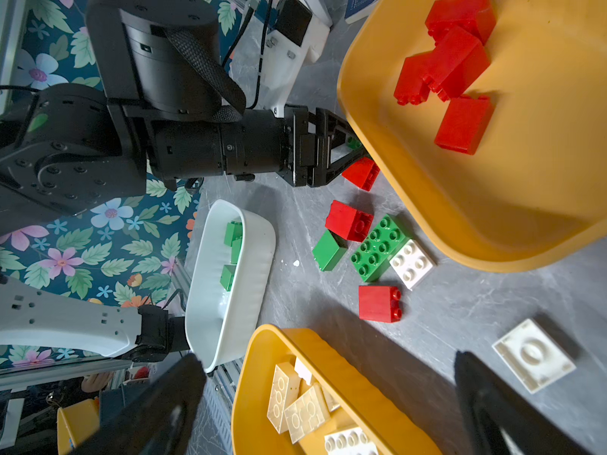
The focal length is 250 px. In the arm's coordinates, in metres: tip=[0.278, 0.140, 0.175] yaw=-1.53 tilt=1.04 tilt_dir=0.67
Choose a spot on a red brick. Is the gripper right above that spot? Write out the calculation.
Red brick: at (360, 173)
Where the gripper would land: (467, 330)
Gap right in the picture ≈ -0.080 m
Gap up in the picture ≈ 0.153 m
Picture right, in the arm's axes = (cos(yaw), sin(yaw)) = (cos(-1.53), sin(-1.53)) = (0.041, -0.999)
Picture up, in the arm's axes = (-sin(yaw), cos(yaw)) = (0.999, 0.041)
Move = gap right × picture right + gap up × picture up = -0.080 × (0.041, -0.999) + 0.153 × (0.999, 0.041) = (0.150, 0.086) m
Target = tip + move = (0.278, 0.140) + (0.150, 0.086) = (0.428, 0.226) m
Distance to move = √(0.150² + 0.086²) = 0.173 m
Lined up (within 0.02 m)? 0.173 ≥ 0.02, so no
